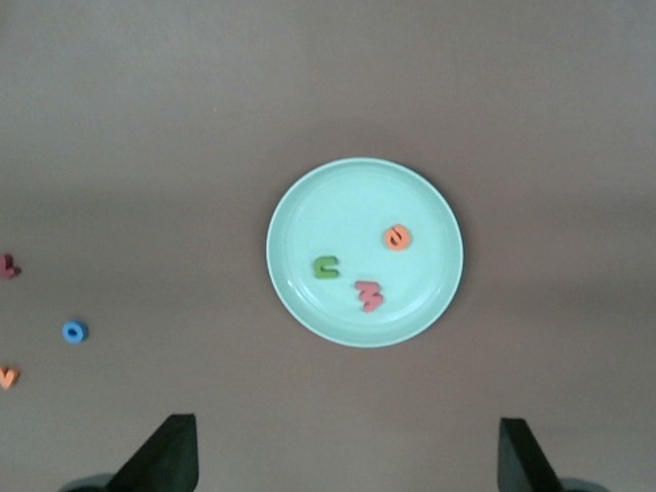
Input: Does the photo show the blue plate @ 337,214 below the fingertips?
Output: no
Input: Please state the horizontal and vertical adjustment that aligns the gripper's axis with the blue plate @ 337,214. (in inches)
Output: 1.4 in to the left / 1.8 in up
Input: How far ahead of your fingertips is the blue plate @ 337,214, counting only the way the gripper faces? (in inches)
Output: 14.7 in
